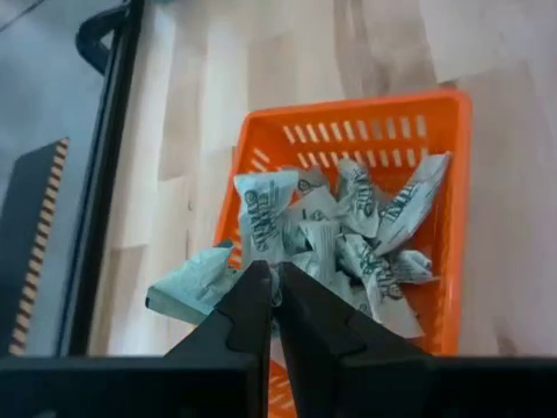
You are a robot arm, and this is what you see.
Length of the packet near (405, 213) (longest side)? Roughly 0.057 m.
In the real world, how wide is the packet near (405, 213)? Roughly 0.016 m.
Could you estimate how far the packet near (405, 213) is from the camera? Roughly 0.184 m.
